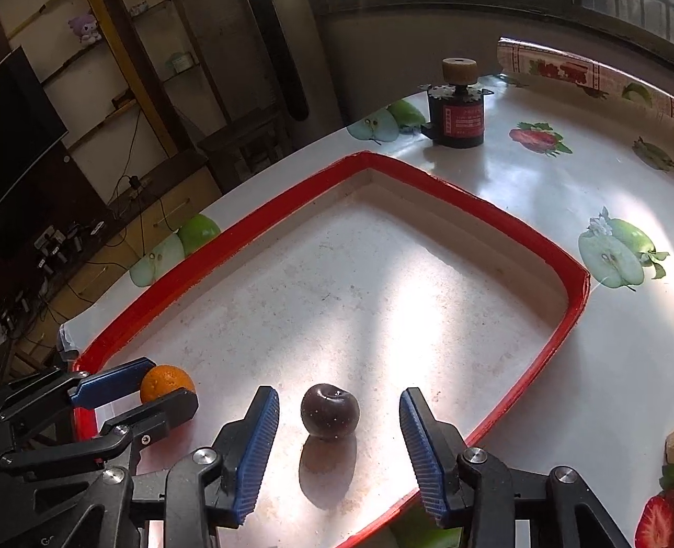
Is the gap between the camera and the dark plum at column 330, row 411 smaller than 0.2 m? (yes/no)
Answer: Yes.
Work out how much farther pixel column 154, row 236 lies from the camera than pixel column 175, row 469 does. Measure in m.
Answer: 1.433 m.
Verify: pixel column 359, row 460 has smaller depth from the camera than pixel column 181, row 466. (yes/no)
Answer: No.
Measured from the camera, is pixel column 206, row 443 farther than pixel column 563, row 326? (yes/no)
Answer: Yes.
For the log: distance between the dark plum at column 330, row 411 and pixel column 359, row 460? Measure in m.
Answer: 0.032 m.
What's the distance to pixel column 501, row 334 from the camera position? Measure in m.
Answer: 0.160 m.
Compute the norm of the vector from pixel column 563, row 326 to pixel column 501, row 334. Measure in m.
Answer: 0.037 m.
